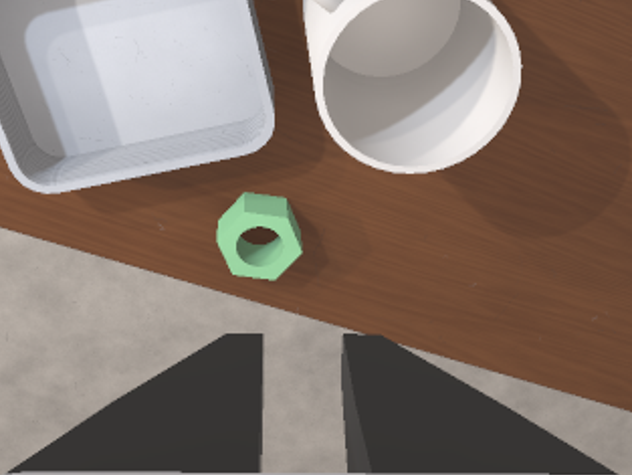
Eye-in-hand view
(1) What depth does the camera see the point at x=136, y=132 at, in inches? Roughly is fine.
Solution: Roughly 17 inches.
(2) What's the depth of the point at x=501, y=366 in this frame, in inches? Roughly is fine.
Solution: Roughly 21 inches.
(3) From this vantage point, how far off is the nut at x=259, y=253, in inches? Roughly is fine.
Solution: Roughly 18 inches.
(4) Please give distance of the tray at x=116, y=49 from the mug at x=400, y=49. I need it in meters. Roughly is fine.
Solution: Roughly 0.14 meters.
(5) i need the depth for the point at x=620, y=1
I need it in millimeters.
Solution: Roughly 403 millimeters.
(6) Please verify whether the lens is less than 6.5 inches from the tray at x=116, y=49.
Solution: No.
